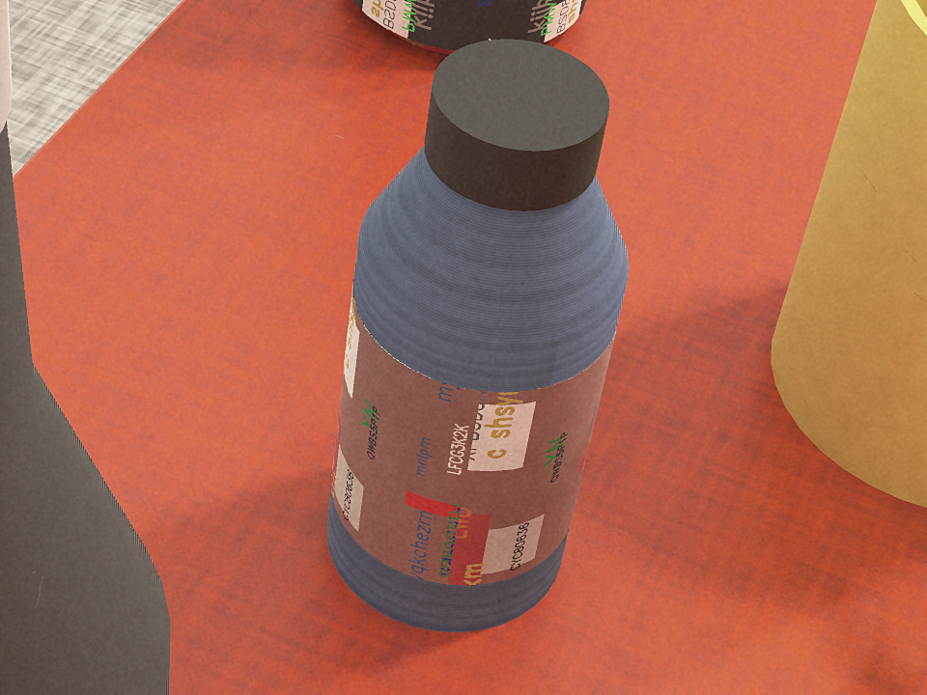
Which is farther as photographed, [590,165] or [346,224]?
[346,224]

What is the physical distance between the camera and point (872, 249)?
0.425m

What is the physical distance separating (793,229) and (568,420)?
0.504ft

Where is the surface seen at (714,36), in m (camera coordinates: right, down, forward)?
(0.068, -0.084, 0.568)

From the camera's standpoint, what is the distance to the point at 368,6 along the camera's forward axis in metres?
0.544

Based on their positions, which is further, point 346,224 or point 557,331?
point 346,224

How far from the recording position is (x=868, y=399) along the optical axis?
44.3 cm

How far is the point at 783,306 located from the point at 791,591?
74 mm

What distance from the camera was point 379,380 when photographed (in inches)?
14.83

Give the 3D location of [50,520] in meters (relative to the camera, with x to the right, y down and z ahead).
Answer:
(-0.041, 0.017, 0.208)

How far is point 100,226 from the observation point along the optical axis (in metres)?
0.486

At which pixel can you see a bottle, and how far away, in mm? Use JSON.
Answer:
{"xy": [478, 345], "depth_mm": 359}

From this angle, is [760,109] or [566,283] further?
[760,109]

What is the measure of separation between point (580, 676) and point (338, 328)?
0.105m

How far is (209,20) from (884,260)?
20.7 centimetres

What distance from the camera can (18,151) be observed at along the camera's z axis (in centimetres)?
150.9

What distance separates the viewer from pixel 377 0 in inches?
21.28

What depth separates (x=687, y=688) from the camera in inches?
16.20
